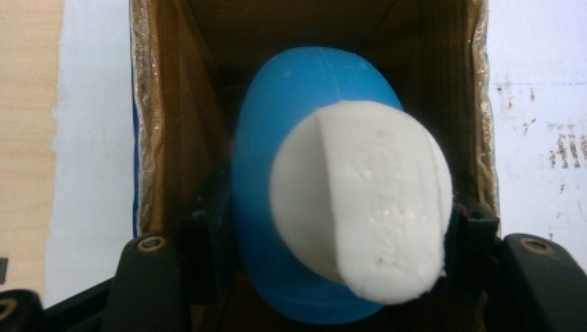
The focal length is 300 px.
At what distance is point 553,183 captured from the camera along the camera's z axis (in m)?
0.26

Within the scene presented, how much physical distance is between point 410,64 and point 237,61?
0.10 meters

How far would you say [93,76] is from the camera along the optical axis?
0.25 m

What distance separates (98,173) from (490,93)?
340 mm

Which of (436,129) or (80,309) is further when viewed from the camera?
(436,129)

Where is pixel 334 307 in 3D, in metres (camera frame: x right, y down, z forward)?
(0.011, 0.038, 0.081)

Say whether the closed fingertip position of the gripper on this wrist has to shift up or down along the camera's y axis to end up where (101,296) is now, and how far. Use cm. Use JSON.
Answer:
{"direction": "down", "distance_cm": 2.1}

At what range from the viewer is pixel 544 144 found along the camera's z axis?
0.27m

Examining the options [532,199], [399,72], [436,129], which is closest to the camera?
[436,129]

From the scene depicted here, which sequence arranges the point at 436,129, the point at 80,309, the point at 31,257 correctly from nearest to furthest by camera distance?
the point at 80,309 < the point at 436,129 < the point at 31,257

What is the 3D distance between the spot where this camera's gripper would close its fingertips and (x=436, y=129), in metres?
0.04

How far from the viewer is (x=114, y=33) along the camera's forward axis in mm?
249

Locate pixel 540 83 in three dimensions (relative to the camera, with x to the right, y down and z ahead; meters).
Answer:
(0.222, -0.075, 0.268)

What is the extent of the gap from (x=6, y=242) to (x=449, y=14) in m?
0.33

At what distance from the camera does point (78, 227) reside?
0.24m

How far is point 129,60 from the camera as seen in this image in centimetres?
24.9

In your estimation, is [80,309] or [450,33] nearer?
[80,309]

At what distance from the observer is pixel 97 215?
0.788 ft

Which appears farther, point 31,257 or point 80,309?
point 31,257

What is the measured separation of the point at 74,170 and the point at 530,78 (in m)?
0.40

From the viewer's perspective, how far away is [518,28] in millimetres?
270

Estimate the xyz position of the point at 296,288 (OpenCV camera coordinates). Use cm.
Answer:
(0.1, 3.2, 8.0)

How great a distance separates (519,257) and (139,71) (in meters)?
0.10

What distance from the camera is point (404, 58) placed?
0.415 ft

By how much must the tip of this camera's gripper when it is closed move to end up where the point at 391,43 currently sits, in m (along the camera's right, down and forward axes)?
(0.035, -0.064, 0.024)

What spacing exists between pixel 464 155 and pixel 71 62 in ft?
0.97

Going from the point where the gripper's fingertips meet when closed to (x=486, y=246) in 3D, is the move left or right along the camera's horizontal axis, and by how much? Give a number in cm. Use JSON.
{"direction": "right", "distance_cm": 3.7}
